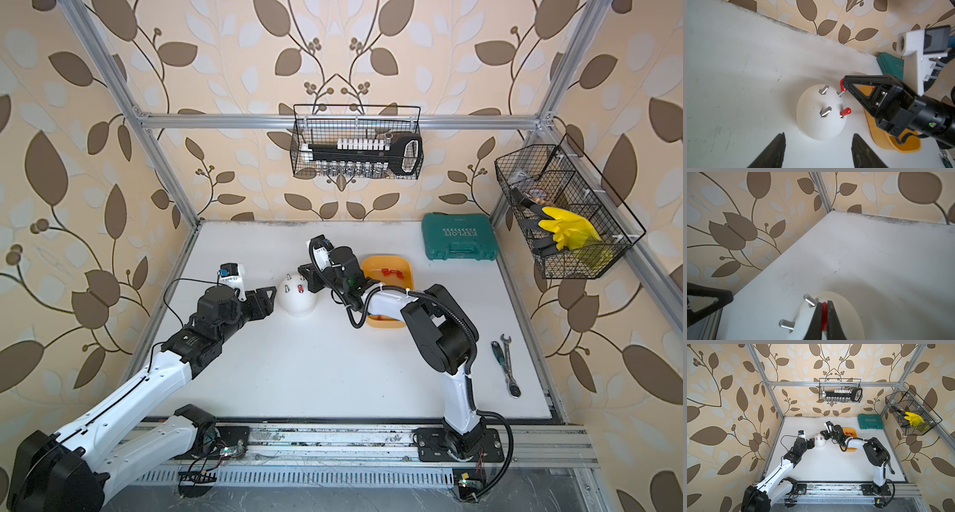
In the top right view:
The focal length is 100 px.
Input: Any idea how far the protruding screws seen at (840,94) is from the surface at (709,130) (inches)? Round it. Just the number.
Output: 10
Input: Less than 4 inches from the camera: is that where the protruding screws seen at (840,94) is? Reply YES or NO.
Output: NO.
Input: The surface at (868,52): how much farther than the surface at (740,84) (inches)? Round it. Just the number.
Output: 16
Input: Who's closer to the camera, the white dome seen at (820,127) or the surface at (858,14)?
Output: white dome seen at (820,127)
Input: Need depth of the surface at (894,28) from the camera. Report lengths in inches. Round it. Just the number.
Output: 21
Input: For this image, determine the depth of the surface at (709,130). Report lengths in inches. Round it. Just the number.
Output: 7
